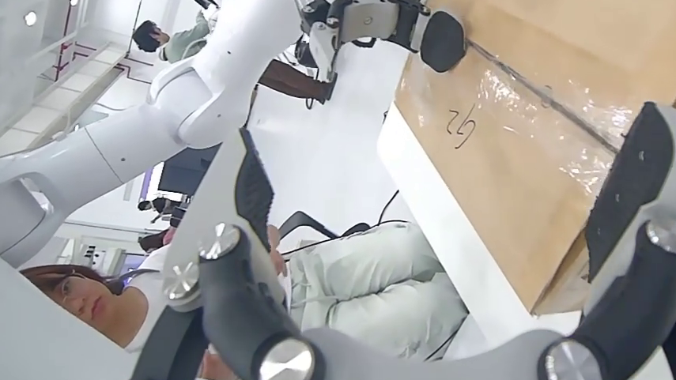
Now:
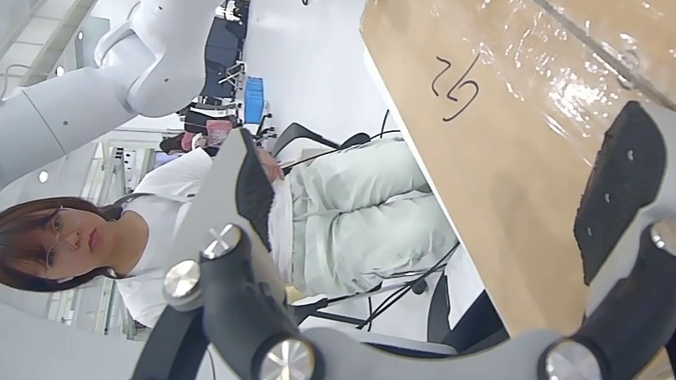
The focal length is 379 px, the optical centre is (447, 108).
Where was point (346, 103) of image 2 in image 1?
[340, 202]
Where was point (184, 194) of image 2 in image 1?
hidden
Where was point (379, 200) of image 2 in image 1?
[378, 287]
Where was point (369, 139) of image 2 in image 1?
[369, 228]
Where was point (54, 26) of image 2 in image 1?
[53, 116]
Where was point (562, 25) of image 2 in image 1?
[538, 89]
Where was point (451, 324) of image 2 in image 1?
out of view
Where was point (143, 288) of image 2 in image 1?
hidden
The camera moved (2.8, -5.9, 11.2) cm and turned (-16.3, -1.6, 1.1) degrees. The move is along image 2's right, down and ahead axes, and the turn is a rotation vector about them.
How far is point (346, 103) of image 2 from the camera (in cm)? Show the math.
Same point in image 1: (340, 202)
Lens distortion: small
Corrected for the turn = (340, 202) rotated by (16.3, 1.6, -1.1) degrees = (355, 94)
Parallax in x = 355 - 346 = 9 px, too small to triangulate
Depth by eye ≈ 250.7 cm
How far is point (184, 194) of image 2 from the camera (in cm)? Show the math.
Same point in image 1: hidden, so can't triangulate
Depth by eye ≈ 94.5 cm
